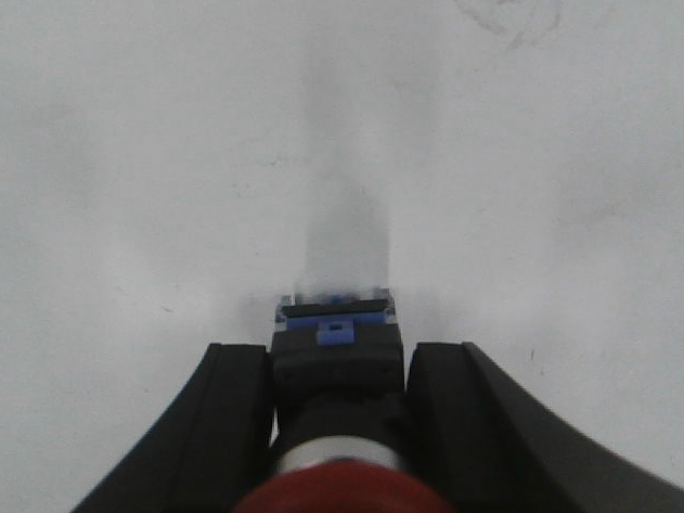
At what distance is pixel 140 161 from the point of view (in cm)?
14.5

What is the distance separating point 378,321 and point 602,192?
7.6cm

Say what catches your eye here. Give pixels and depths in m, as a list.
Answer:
- red button (343, 496): 0.071 m

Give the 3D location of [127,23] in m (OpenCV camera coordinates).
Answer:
(-0.054, -0.059, 0.135)

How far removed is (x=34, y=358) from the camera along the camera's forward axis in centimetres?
16.2

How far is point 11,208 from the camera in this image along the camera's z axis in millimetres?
149

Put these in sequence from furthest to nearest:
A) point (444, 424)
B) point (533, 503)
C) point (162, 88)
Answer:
point (162, 88)
point (444, 424)
point (533, 503)

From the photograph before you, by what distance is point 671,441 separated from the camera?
173 mm

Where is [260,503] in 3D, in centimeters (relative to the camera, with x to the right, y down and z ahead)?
(-1.0, 3.1, 7.0)

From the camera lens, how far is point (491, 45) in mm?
137

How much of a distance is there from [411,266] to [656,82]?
0.264 feet

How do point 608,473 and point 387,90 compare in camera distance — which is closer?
point 608,473

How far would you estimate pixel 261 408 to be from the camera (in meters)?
0.099

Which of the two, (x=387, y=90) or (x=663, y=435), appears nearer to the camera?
(x=387, y=90)

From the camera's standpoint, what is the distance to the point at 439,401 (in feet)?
0.315

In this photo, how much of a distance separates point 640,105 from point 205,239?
0.404 feet

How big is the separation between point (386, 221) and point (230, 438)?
83 mm

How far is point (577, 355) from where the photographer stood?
164 millimetres
